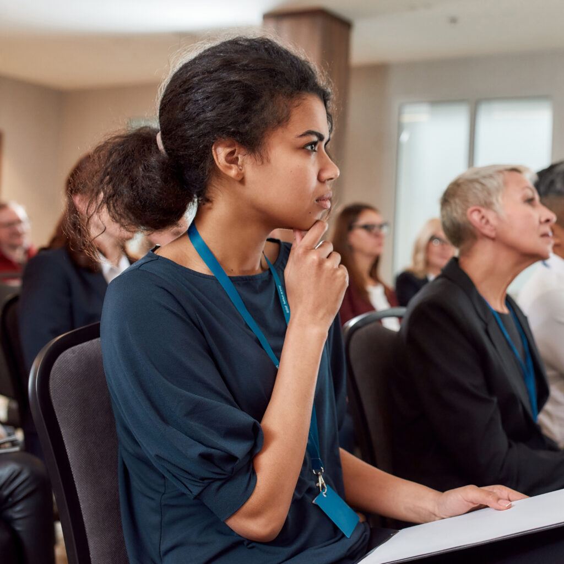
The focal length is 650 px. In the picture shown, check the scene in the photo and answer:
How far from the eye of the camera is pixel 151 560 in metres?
1.00

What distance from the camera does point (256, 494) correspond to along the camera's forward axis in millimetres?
915

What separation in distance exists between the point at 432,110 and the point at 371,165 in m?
0.93

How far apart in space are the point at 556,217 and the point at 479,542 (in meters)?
1.43

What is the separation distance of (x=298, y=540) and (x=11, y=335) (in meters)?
1.68

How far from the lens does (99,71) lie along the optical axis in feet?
28.4

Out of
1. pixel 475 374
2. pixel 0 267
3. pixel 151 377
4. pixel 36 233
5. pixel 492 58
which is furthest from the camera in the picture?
pixel 36 233

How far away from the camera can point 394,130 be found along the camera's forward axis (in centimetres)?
777

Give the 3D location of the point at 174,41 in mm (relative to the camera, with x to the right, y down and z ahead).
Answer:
(-1197, -2687, 7320)

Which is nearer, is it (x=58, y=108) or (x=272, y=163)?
(x=272, y=163)

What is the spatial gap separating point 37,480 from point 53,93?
9.17 metres

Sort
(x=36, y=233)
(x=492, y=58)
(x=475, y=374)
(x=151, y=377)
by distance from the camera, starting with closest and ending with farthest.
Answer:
(x=151, y=377)
(x=475, y=374)
(x=492, y=58)
(x=36, y=233)

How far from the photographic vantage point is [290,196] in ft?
3.45

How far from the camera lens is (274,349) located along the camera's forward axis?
3.56 ft

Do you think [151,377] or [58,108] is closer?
[151,377]

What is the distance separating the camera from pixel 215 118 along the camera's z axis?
1038 mm

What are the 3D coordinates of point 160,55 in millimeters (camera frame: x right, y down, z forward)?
(-1463, -2712, 7855)

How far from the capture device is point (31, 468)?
1660mm

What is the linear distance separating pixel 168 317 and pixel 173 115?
0.35 metres

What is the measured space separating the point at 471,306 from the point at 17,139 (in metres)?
8.94

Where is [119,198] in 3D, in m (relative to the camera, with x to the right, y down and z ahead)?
(-0.29, -0.15, 1.16)

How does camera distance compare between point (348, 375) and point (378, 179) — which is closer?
point (348, 375)

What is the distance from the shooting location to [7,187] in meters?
9.18
